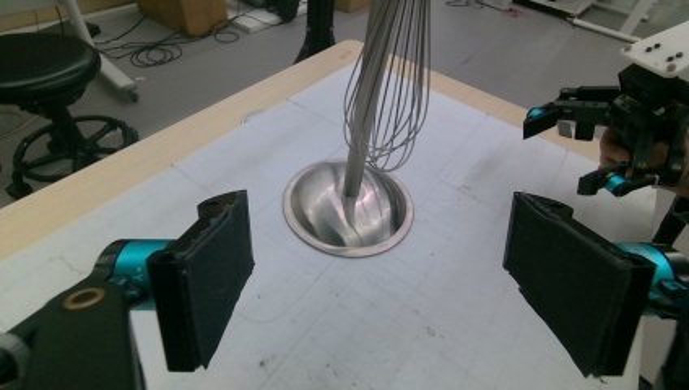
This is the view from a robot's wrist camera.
Question: What's the depth of the spot at pixel (38, 83) in this frame?
A) 40.4 centimeters
B) 85.6 centimeters
Answer: B

Question: Now determine: the spot at pixel (296, 353) or the spot at pixel (122, 127), which is farther from the camera?
A) the spot at pixel (296, 353)
B) the spot at pixel (122, 127)
Answer: B

Question: If you measured straight from the spot at pixel (122, 127) to the spot at pixel (480, 129) with a ruler, what would you get?
A) 118.1 centimeters
B) 212.7 centimeters
Answer: A

